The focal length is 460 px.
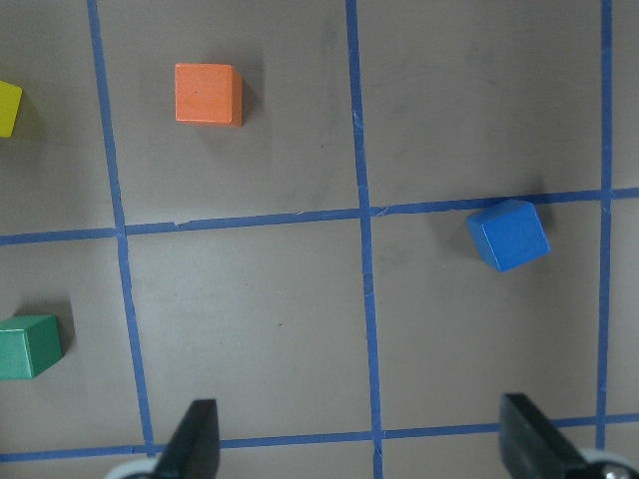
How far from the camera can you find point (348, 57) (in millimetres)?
438

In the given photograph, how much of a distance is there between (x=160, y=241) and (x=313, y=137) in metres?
0.19

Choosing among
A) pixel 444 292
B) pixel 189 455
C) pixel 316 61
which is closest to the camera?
pixel 189 455

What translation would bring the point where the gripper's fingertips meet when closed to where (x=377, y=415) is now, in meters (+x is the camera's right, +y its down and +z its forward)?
(0.045, 0.131, 0.331)

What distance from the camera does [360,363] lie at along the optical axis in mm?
483

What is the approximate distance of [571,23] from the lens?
1.414ft

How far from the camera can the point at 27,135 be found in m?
0.45

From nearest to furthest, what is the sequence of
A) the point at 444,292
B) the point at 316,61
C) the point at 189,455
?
the point at 189,455 → the point at 316,61 → the point at 444,292

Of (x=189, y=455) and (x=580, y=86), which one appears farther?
(x=580, y=86)

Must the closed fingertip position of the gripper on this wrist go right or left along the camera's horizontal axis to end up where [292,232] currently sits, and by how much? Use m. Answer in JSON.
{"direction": "left", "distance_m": 0.044}

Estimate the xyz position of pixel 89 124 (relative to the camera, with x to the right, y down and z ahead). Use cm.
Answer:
(-23.1, -11.0, 45.1)

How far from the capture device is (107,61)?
441mm

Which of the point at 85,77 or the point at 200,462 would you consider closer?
the point at 200,462

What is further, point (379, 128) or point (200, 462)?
point (379, 128)

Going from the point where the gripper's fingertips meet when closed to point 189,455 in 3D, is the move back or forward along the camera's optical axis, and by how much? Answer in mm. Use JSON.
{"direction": "back", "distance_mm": 44}

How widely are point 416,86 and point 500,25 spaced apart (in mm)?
95

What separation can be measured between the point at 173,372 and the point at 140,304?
0.08 meters

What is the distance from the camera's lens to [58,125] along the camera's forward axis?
45.1cm

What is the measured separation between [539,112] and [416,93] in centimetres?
12.0

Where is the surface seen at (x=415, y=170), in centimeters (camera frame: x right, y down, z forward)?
(8.9, -6.5, 45.3)

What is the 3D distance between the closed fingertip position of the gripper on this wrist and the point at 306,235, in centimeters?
31.2

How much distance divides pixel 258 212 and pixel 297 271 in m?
0.07

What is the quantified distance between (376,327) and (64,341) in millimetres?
328

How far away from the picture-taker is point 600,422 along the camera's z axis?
48.9 centimetres

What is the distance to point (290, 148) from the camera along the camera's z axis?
451 mm

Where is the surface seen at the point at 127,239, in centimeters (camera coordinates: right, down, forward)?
(-20.0, 0.3, 46.7)

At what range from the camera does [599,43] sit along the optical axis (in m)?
0.43
